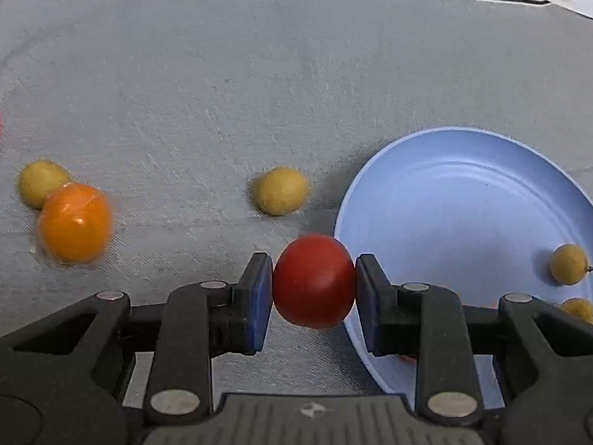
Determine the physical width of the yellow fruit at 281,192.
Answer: About 3.2 centimeters.
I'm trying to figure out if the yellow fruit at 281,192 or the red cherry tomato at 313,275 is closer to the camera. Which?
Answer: The red cherry tomato.
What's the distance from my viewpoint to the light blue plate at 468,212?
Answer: About 29.2 centimeters.
